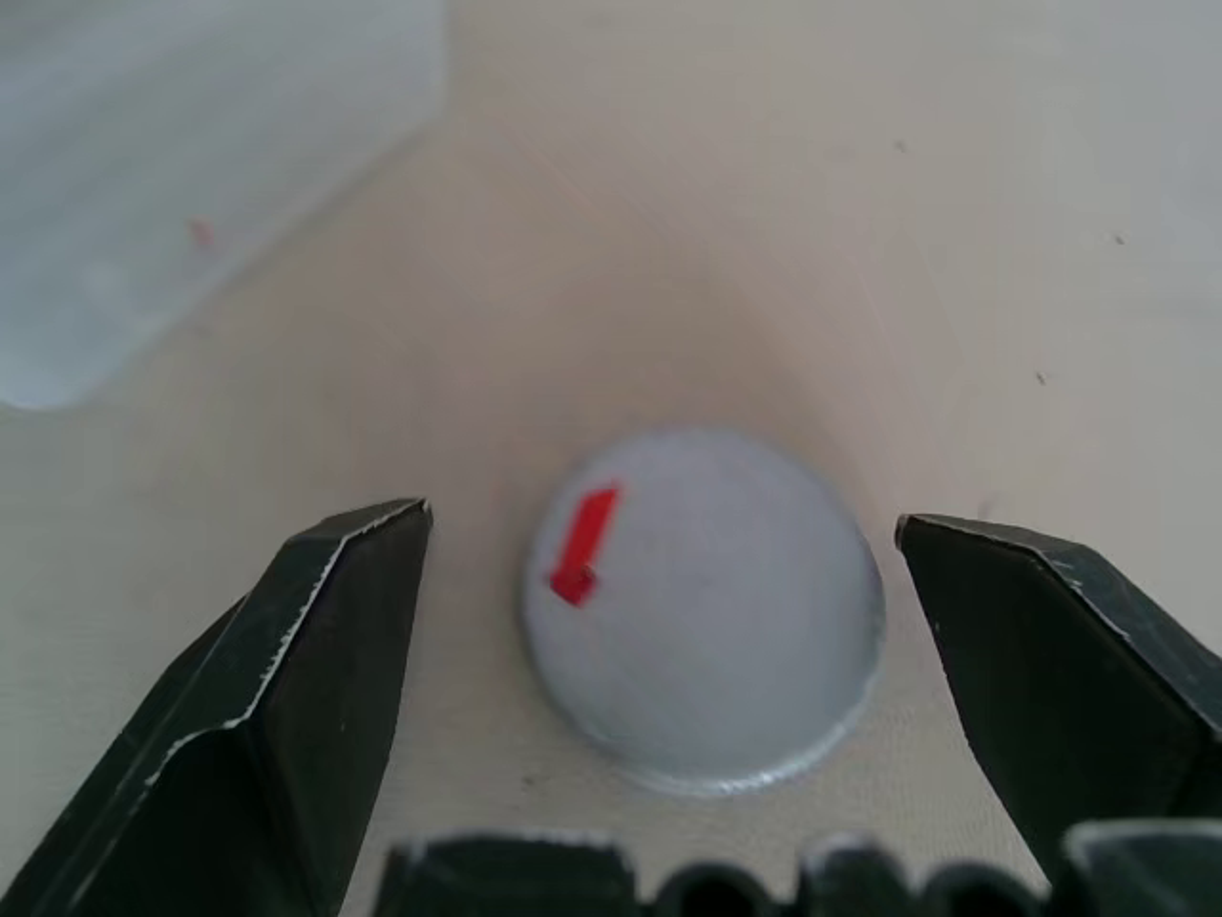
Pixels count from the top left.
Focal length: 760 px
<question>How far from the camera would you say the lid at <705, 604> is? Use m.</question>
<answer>0.100 meters.</answer>
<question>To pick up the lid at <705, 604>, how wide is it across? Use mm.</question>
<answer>50 millimeters.</answer>
